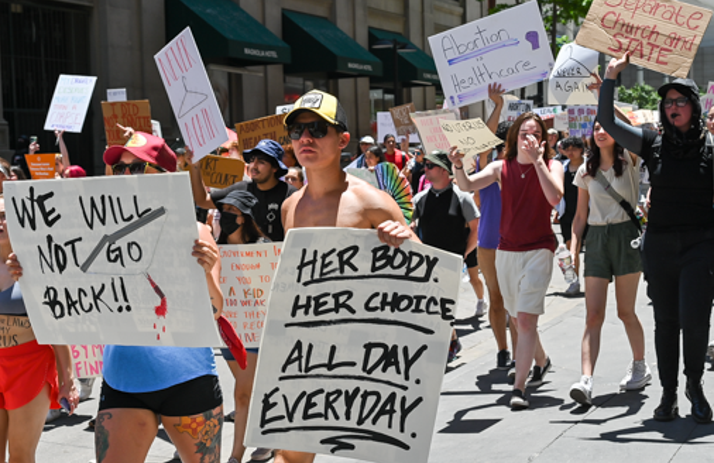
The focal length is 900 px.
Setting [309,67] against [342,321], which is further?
[309,67]

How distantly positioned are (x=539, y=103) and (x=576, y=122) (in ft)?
37.3

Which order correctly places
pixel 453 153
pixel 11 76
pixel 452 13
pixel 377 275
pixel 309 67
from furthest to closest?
pixel 452 13
pixel 309 67
pixel 11 76
pixel 453 153
pixel 377 275

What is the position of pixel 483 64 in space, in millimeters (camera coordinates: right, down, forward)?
(1236, -1637, 8747)

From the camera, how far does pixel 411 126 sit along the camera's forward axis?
17.9 metres

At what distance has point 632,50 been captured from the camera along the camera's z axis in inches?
224

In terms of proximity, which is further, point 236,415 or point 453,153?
point 453,153

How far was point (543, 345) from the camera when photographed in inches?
327

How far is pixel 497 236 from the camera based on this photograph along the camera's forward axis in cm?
762

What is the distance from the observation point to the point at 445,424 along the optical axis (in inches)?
239

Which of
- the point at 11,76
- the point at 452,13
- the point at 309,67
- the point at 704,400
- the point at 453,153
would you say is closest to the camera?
the point at 704,400

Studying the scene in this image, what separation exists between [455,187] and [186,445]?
4.77 metres

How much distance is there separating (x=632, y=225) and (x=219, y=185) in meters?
3.33

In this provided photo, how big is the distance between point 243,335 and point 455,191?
10.5ft

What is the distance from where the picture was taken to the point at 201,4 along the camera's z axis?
20.8m

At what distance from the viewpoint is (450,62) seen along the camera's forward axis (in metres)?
8.89

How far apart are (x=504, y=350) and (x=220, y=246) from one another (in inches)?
132

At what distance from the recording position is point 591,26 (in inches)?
226

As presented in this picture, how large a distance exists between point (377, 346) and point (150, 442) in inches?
41.6

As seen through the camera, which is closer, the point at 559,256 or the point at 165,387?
the point at 165,387

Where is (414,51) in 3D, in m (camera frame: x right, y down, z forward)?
(1.84, -5.79, 28.75)

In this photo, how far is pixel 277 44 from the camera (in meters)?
22.1

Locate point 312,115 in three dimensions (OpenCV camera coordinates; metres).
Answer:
(-0.18, -0.47, 3.59)
